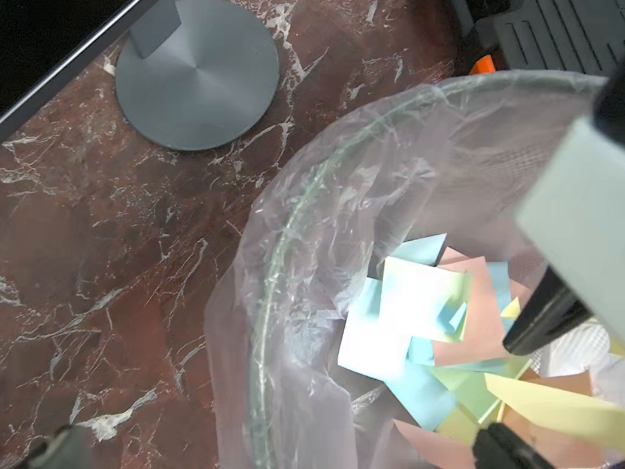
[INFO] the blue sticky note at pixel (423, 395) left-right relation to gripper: right
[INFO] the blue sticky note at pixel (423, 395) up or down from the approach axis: down
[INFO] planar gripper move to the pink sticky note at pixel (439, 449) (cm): right 11.8, down 19.5
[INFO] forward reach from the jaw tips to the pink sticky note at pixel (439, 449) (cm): 13.0
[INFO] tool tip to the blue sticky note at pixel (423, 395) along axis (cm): 15.2
